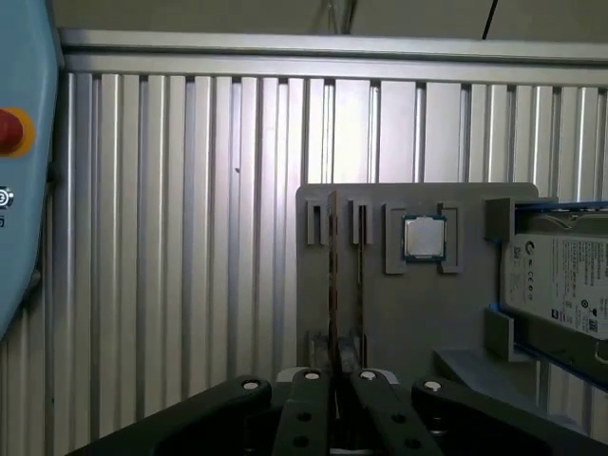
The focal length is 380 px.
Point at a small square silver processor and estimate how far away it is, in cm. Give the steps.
Location: (423, 232)
Endpoints: (424, 216), (424, 260)
Size in pixels = 260 - 216 = 44 px
True size ≈ 3.6 cm
Distance from the camera = focal length · true size / size in pixels = 380 · 3.6 / 44 = 31.1 cm
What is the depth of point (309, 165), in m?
0.32
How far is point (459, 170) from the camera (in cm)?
32.0
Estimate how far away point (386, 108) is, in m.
0.32
